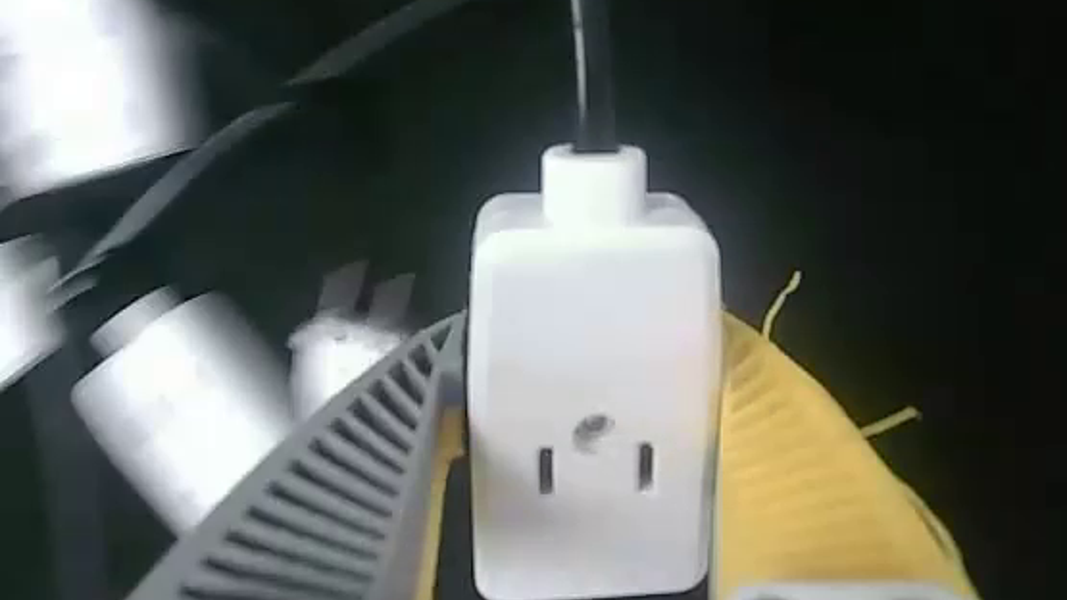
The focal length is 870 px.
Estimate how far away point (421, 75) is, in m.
0.23
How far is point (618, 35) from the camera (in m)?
0.23
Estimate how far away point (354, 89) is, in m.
0.23
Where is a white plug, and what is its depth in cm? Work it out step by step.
Position in the image: (596, 291)
Endpoints: (594, 154), (594, 597)
Span in the image = 597 - 154 = 443 px
Real span ≈ 5.9 cm
Distance from the camera = focal length * real span / span in the image = 870 * 5.9 / 443 = 11.6 cm
